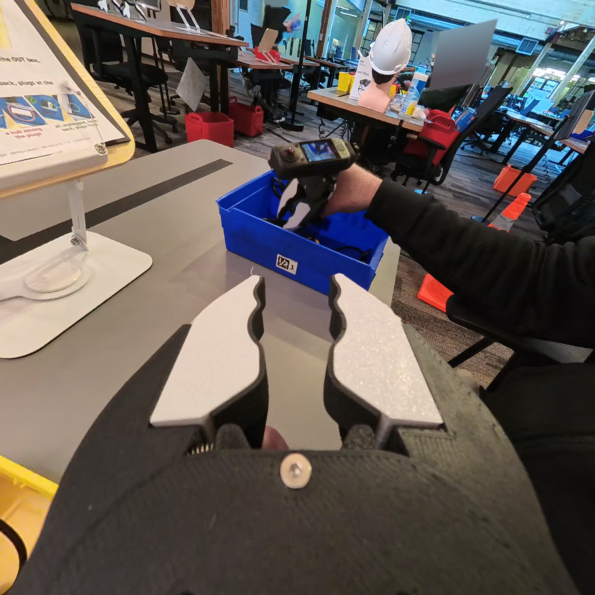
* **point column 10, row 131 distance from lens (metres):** 0.257
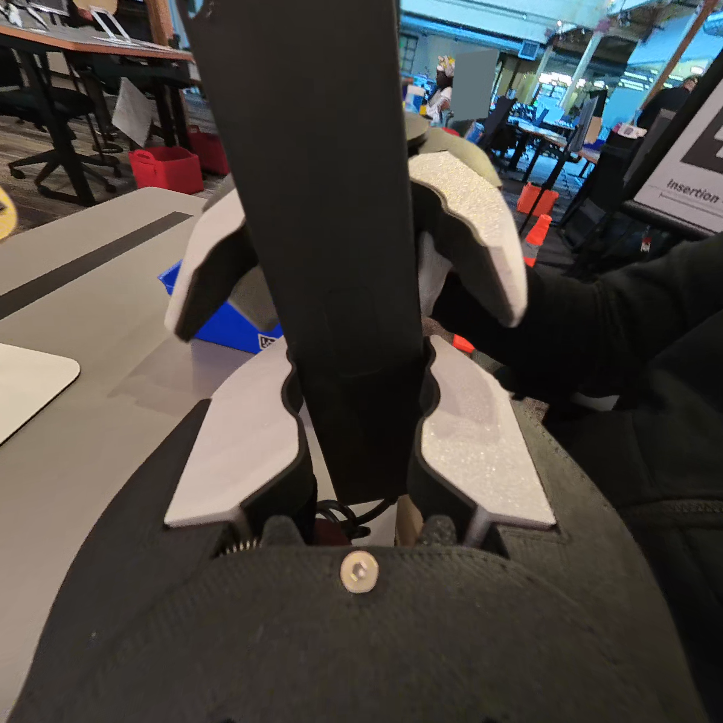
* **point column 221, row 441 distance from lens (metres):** 0.077
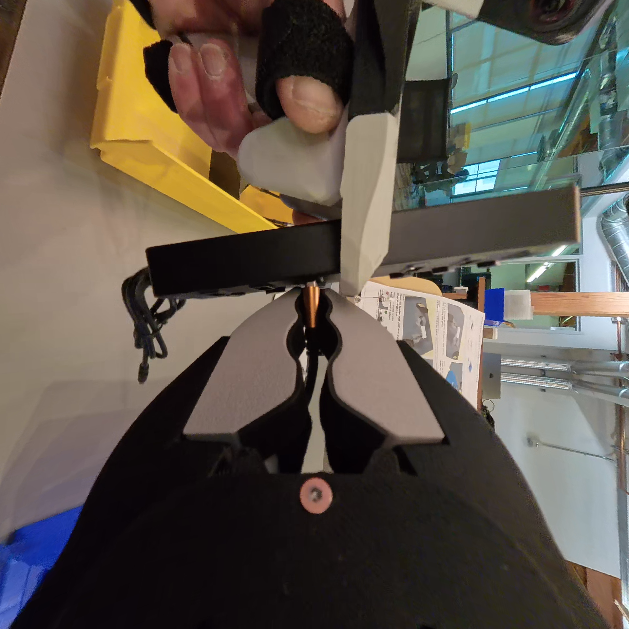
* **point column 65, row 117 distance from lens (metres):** 0.260
